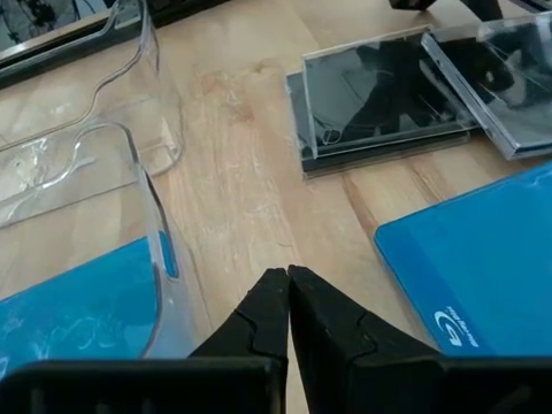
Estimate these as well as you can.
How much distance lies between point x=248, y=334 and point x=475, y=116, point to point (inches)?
11.4 inches
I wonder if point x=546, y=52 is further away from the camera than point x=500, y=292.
yes
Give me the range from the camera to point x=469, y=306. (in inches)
7.4 inches
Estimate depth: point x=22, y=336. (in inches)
9.6 inches
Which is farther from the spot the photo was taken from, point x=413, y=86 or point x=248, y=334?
point x=413, y=86
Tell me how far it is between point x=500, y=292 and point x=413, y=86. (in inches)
7.8 inches
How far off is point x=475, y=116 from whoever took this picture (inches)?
11.5 inches
